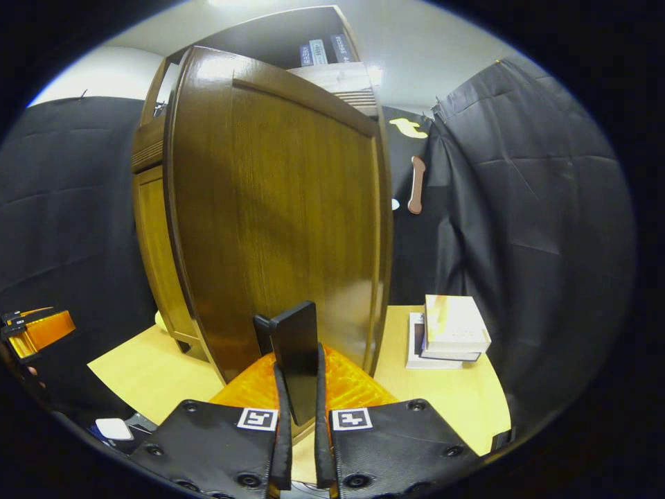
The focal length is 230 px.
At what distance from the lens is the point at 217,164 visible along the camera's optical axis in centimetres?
8.7

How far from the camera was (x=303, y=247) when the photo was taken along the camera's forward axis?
137 millimetres

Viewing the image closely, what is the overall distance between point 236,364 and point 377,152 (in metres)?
0.220

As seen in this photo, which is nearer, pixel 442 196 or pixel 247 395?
pixel 247 395

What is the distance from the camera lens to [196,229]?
0.276 feet

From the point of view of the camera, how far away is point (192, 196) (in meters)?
0.080

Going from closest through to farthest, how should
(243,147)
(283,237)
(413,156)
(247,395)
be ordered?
(247,395)
(243,147)
(283,237)
(413,156)

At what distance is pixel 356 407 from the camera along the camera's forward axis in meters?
0.073

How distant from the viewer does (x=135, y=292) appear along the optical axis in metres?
0.513

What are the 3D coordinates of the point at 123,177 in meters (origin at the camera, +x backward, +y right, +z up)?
(-0.448, -0.676, 0.287)

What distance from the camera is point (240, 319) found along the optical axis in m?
0.106

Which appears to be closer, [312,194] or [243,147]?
[243,147]

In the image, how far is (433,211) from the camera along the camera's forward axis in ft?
2.711

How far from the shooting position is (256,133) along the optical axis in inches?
3.85

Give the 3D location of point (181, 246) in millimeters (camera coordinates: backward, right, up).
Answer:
(-79, -64, 2)

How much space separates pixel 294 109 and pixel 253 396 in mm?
180

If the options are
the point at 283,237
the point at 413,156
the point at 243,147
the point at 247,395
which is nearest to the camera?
the point at 247,395

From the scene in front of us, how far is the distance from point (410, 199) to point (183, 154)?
87.0 cm

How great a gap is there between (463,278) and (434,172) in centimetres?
51.1

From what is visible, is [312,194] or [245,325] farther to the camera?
[312,194]

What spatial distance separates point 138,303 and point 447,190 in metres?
1.268

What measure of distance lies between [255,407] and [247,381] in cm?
1.9

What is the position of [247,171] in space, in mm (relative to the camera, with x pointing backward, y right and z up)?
(-99, -42, 45)
